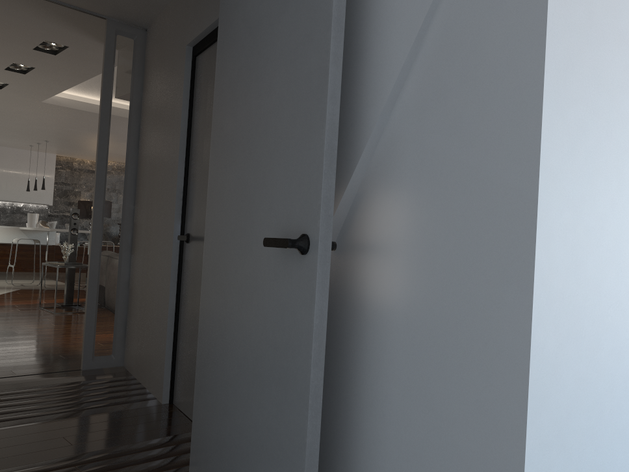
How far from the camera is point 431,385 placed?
138 centimetres

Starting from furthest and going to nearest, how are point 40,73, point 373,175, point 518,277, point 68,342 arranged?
point 40,73
point 68,342
point 373,175
point 518,277

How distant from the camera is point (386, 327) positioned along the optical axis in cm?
156

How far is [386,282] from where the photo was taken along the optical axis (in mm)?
1573

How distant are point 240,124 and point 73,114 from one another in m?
6.60

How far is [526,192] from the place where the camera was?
1154mm

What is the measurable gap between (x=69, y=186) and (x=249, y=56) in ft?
38.2

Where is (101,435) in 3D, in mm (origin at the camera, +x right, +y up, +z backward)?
(-1012, -952, -2873)

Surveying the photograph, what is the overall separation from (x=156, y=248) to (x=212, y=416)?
180 cm

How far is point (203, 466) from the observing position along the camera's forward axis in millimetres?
2221

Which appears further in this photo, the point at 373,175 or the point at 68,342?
the point at 68,342

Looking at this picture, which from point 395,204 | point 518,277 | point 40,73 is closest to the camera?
point 518,277

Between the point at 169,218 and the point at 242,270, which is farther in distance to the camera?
the point at 169,218

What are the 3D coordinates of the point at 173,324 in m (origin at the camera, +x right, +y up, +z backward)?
(-0.82, -0.51, -3.46)

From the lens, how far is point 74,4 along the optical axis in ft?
13.4

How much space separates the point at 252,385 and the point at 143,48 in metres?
3.34

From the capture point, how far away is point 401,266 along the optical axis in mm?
1515

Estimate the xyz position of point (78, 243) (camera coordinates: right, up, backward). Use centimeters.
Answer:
(-471, -15, -1217)

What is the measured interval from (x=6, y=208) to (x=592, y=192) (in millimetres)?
12590

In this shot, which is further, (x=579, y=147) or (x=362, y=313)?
(x=362, y=313)

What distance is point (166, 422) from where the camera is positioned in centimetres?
309

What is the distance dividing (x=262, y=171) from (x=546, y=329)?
1.08 m

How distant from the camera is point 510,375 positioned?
45.8 inches
